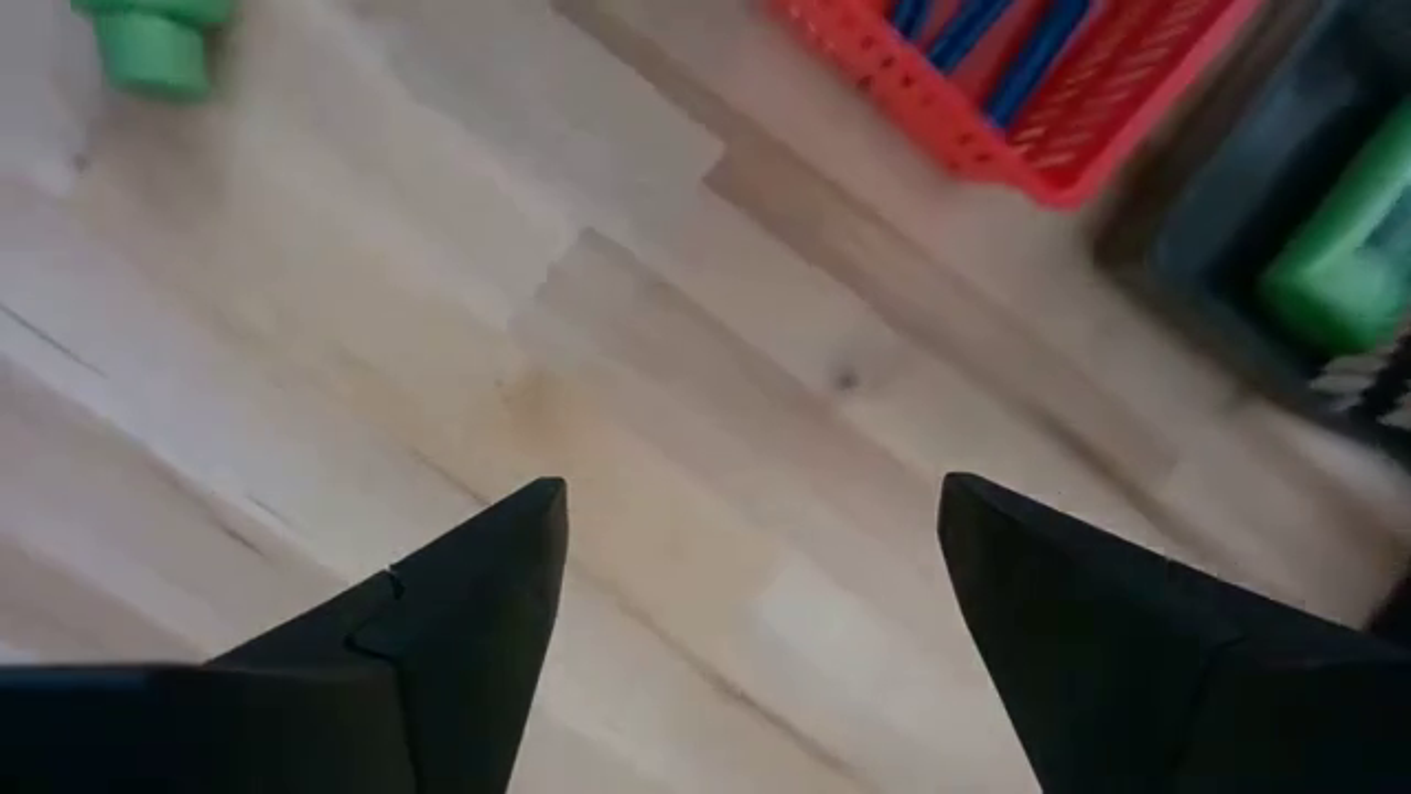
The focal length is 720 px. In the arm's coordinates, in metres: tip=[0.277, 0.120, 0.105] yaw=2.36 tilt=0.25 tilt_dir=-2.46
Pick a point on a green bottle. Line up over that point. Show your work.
Green bottle: at (1334, 285)
Where the gripper would land: (725, 412)
Offset right in the picture ≈ 0.181 m
Offset up in the picture ≈ 0.040 m
Picture right, in the arm's axes = (cos(yaw), sin(yaw)) = (cos(2.36), sin(2.36)) = (-0.710, 0.704)
Picture up, in the arm's axes = (-sin(yaw), cos(yaw)) = (-0.704, -0.710)
Move = offset right * picture right + offset up * picture up = 0.181 * (-0.710, 0.704) + 0.040 * (-0.704, -0.710) = (-0.157, 0.099) m
Goal = tip + move = (0.277, 0.120) + (-0.157, 0.099) = (0.120, 0.219) m
Length of the move = sqrt((-0.157)^2 + 0.099^2) = 0.186 m
Lined up to begin with (within 0.02 m)? 0.186 >= 0.02, so no
